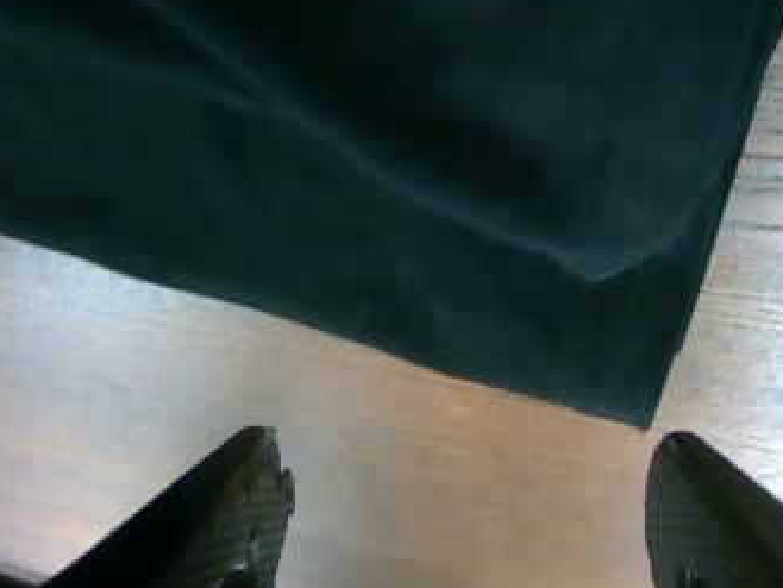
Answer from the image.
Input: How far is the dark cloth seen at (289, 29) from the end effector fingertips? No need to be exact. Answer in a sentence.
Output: From the fingertips, the distance to the dark cloth comes to 5 inches.
